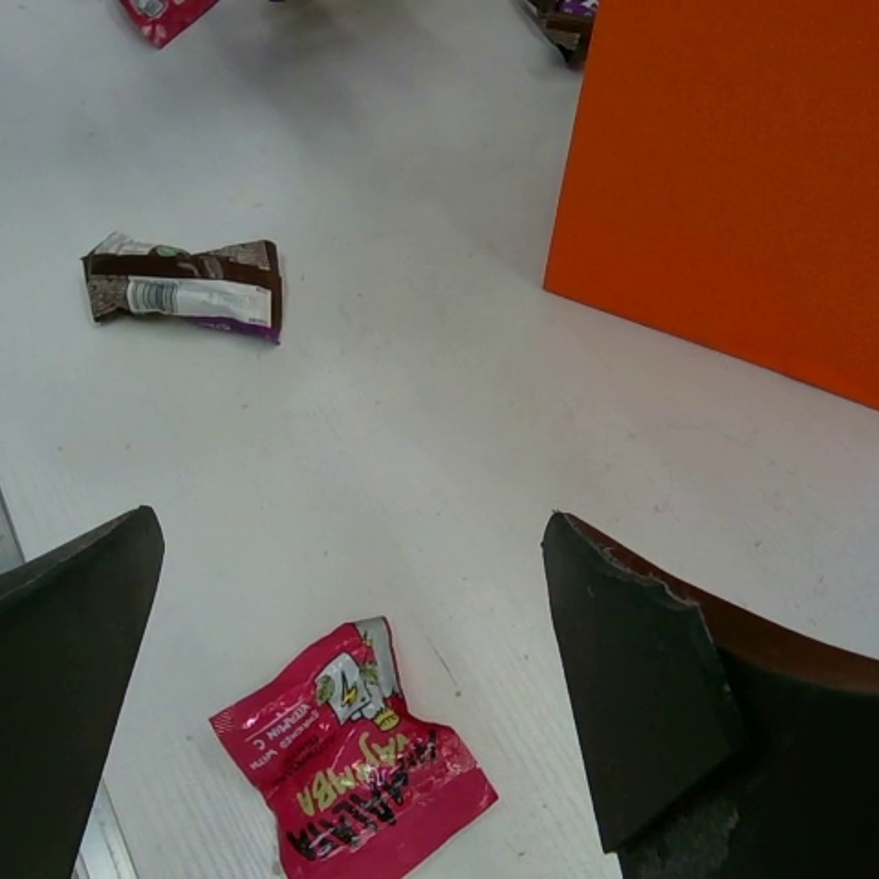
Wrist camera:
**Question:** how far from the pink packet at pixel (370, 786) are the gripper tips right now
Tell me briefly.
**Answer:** I estimate 18.7 centimeters.

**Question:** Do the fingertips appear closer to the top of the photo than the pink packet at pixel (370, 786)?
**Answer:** Yes.

